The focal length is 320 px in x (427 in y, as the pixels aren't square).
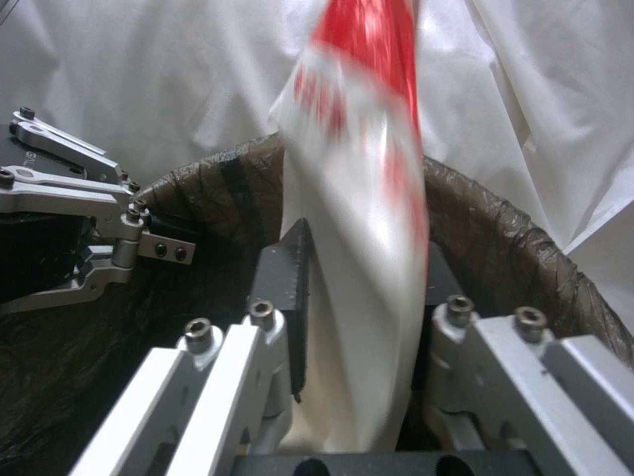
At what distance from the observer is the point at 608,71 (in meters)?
0.292

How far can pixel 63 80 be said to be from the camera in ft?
0.850

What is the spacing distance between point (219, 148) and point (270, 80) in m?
0.068

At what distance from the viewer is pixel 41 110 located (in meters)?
0.254

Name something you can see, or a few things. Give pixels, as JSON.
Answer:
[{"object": "blurred wrapper", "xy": [364, 217]}]

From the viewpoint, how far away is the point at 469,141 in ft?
1.018

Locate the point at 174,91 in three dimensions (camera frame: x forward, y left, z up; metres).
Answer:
(0.291, 0.130, 0.100)

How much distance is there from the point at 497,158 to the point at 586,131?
0.083m

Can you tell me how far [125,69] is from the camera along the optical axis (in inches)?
11.01

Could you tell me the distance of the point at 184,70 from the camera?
29.0 centimetres

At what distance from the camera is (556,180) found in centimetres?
31.7

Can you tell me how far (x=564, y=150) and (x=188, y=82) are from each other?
363 mm

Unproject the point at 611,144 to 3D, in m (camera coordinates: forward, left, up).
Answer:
(0.304, -0.283, 0.068)

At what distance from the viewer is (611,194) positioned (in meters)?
0.314
